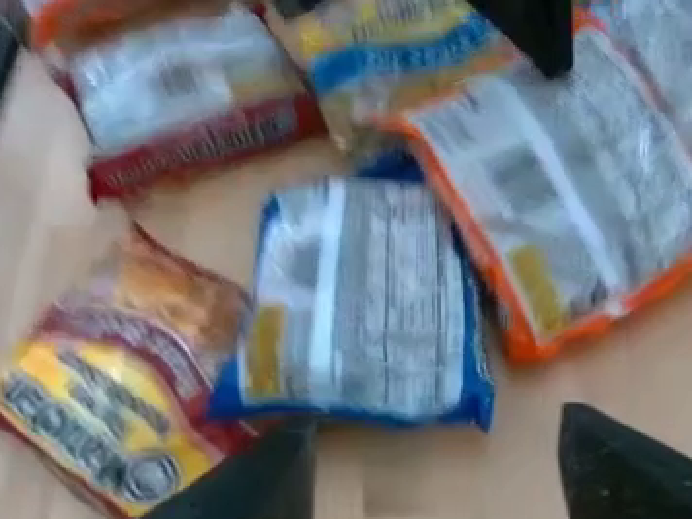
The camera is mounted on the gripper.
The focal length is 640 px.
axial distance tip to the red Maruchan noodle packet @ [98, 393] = 14.1 centimeters
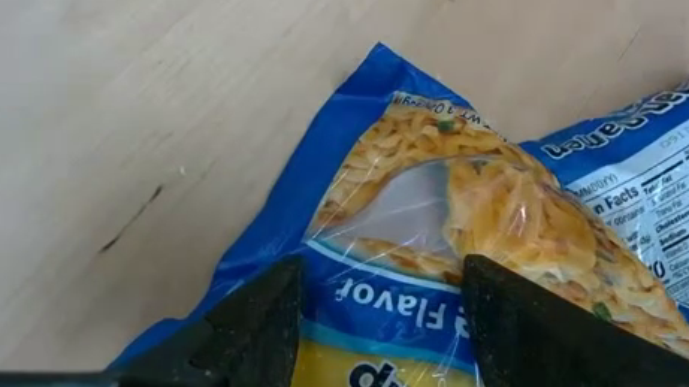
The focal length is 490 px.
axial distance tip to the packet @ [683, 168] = 3.1 centimeters
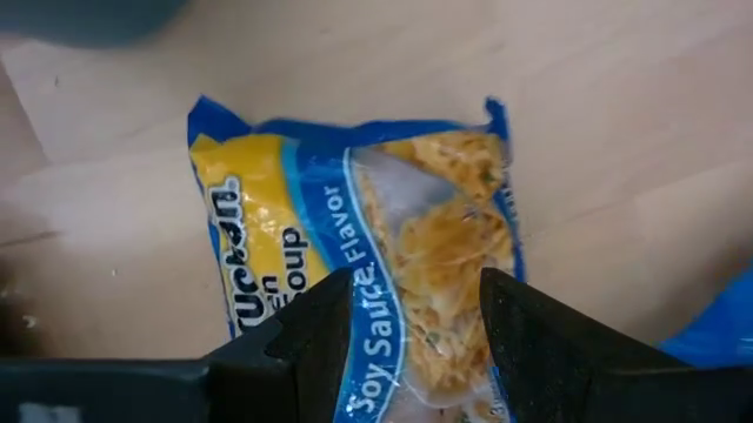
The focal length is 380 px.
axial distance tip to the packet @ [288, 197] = 3.0 centimeters
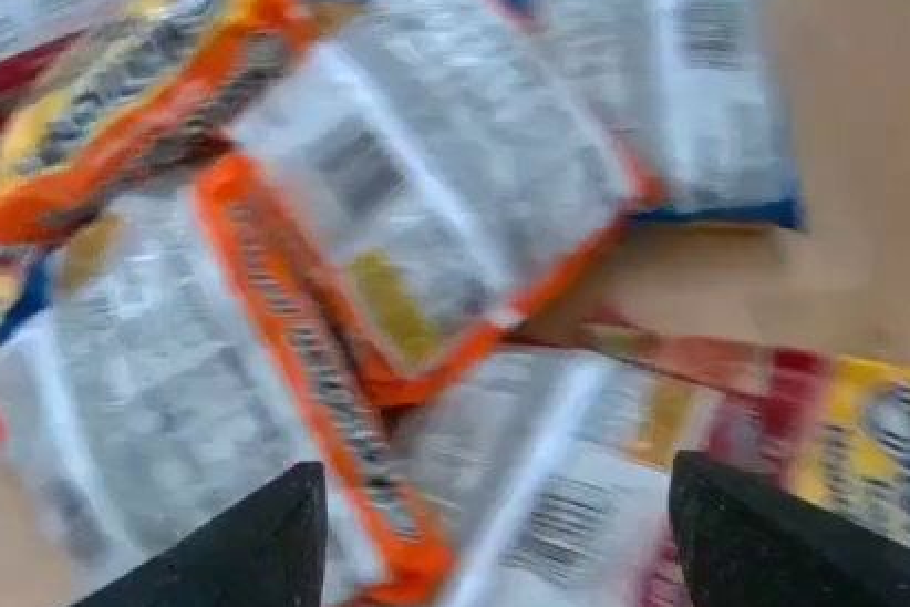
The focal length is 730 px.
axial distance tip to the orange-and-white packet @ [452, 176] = 13.9 centimeters
